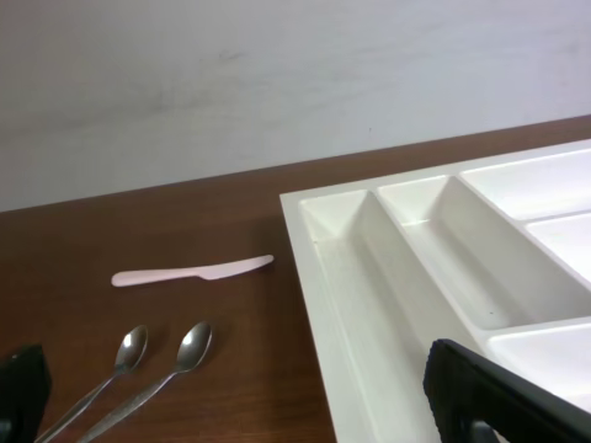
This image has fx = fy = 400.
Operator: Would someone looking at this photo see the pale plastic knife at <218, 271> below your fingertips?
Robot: No.
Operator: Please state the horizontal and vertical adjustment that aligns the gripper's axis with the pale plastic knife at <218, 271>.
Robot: It's 0.022 meters left and 0.154 meters down in the gripper's frame.
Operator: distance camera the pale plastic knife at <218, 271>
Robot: It's 0.412 meters away.
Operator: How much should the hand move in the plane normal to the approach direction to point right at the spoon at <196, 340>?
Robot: The in-plane displacement from the gripper axis to the spoon at <196, 340> amounts to 0.034 meters left and 0.150 meters down.
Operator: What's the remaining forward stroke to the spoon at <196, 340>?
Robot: 0.171 meters forward.
